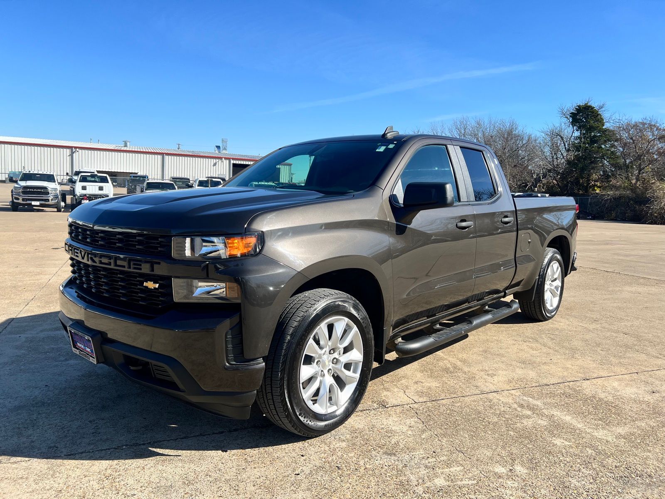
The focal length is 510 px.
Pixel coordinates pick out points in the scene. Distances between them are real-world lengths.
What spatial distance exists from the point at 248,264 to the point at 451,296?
6.66ft

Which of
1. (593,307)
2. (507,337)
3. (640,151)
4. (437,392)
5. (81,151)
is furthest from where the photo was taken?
(81,151)

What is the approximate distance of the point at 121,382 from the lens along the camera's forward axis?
3832 millimetres

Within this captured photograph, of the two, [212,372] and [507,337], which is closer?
[212,372]

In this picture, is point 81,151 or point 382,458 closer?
point 382,458

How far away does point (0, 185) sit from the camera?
4991cm

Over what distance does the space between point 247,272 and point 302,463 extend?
1096 mm

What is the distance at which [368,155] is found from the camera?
3898mm

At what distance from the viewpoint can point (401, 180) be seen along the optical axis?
12.2ft

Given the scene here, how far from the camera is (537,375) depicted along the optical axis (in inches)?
165

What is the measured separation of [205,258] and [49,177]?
1054 inches

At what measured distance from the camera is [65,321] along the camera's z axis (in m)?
3.32

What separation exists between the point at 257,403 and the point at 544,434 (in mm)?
1774

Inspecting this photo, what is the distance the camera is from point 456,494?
2.51 meters

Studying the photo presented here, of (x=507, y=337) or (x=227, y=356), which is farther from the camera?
(x=507, y=337)

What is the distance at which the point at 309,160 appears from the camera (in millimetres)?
4207

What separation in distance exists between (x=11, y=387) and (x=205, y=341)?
2.02 meters

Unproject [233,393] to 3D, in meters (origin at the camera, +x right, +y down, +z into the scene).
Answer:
(-0.52, 0.75, 2.68)

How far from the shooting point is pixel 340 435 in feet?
10.2

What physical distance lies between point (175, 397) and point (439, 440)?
1549 mm

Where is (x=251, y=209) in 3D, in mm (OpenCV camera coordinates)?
(-447, -219, 2816)

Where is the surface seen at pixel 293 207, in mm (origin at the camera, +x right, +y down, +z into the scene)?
(-222, -239, 2924)

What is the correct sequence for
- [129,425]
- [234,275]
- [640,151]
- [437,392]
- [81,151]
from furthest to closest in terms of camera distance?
[81,151] > [640,151] > [437,392] > [129,425] > [234,275]
